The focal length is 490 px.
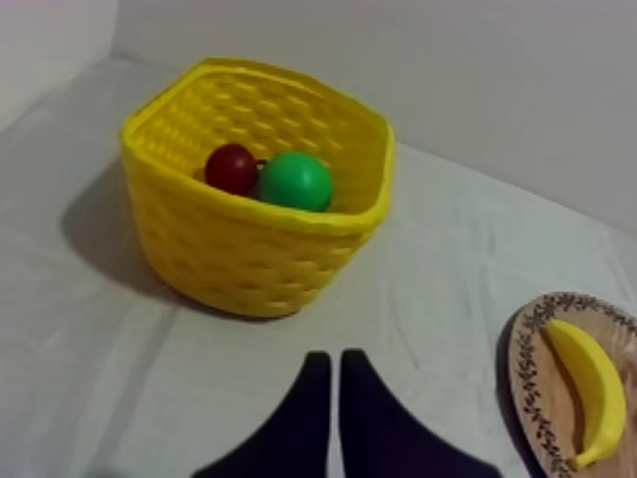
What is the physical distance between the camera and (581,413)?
1.133 ft

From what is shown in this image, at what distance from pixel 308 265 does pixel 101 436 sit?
0.550ft

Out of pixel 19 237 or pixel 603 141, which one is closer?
pixel 19 237

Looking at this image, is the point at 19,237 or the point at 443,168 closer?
the point at 19,237

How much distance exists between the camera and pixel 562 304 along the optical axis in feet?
1.479

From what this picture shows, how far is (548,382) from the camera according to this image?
1.196 ft

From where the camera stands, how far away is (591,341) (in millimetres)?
393

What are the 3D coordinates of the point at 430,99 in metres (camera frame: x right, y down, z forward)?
(0.151, -0.189, 0.637)

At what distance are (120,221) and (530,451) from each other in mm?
379

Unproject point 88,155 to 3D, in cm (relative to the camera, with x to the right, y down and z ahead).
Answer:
(-23.9, -8.7, 46.7)

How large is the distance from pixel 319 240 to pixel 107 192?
0.795 feet

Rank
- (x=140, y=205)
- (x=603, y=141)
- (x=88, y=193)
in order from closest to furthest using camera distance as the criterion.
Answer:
(x=140, y=205)
(x=88, y=193)
(x=603, y=141)

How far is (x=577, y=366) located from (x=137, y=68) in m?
0.681

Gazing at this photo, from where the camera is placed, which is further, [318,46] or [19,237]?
[318,46]

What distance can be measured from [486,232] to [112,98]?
48.9 cm

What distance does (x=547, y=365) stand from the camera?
0.380 m

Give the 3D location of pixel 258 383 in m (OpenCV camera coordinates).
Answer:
(-0.039, 0.095, 0.313)

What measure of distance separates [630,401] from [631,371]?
0.043m

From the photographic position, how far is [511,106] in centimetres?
61.8

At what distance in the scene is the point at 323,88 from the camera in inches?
17.75

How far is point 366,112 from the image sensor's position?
0.435 m

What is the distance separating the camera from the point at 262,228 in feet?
0.929

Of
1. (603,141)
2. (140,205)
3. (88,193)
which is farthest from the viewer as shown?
(603,141)
